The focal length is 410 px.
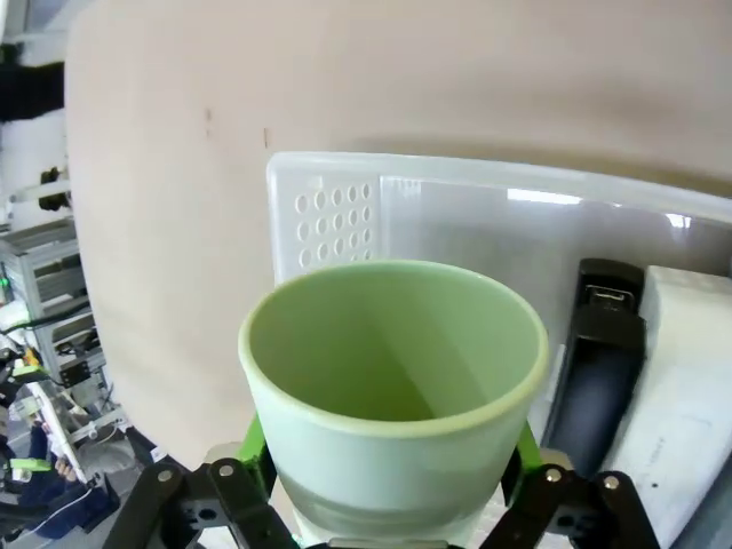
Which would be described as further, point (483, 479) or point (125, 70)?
point (125, 70)

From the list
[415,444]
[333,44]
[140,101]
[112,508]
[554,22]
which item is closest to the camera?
[415,444]

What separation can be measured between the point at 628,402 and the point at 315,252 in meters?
0.145

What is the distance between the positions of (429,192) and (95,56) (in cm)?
40.7

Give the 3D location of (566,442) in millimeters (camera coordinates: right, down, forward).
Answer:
(77, 62, 139)

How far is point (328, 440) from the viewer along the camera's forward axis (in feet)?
0.247

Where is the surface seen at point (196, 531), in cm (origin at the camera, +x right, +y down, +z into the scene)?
(-4.6, 6.7, 9.1)

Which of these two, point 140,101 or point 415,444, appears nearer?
point 415,444

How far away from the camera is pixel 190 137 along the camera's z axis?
0.949 feet

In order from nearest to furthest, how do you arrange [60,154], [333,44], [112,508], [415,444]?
[415,444] → [333,44] → [112,508] → [60,154]

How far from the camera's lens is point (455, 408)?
0.134 m

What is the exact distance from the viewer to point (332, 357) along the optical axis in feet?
0.435

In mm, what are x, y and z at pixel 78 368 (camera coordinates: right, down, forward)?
(-1260, 378, 1481)

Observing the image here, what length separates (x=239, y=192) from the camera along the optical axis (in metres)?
0.278

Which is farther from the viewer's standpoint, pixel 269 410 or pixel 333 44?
pixel 333 44

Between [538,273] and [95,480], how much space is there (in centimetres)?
255.0

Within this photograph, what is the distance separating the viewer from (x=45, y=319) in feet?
4.358

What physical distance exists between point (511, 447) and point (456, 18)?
0.188m

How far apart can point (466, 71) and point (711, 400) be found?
0.577 feet

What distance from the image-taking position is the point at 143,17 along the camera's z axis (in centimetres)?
28.1

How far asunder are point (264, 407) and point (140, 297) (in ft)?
1.263

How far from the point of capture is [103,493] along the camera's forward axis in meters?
1.866

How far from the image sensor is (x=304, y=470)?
3.34 inches
